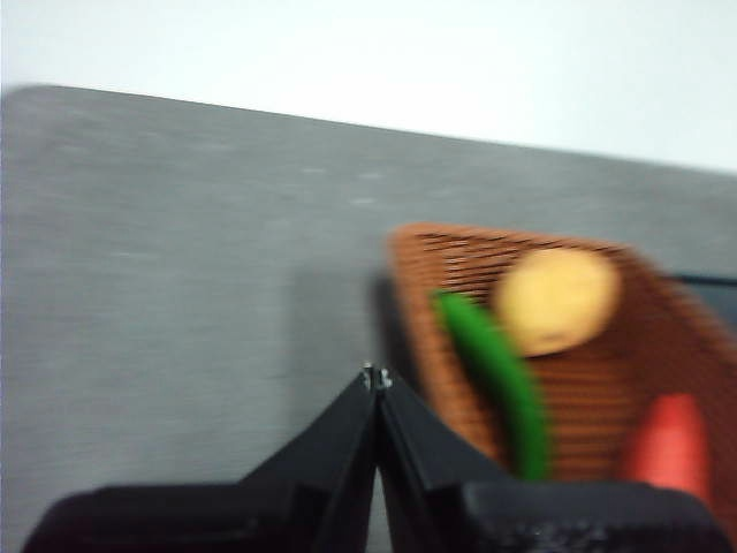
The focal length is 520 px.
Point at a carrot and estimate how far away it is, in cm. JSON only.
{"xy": [674, 444], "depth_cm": 26.6}
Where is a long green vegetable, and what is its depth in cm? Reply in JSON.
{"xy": [502, 386], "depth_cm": 27.6}
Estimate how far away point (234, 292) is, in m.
0.362
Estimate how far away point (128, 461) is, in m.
0.240
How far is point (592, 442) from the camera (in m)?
0.289
